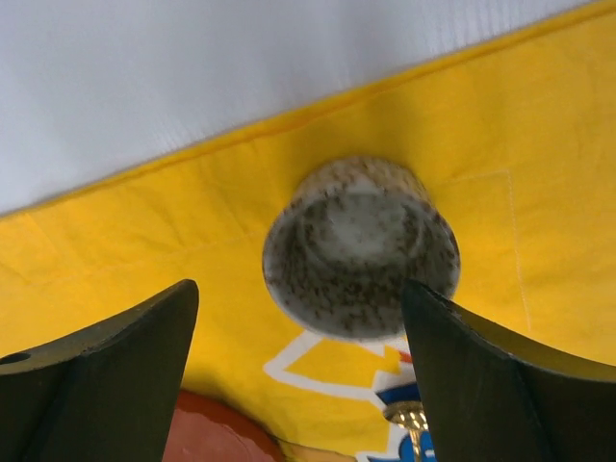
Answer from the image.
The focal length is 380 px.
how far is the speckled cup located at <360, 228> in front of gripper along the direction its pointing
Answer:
I'd say 2.7 centimeters.
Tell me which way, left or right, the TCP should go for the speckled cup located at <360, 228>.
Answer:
Pretty sure it's right.
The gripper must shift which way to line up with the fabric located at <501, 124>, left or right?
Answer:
My answer: right.
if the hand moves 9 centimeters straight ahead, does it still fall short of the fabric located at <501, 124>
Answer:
no
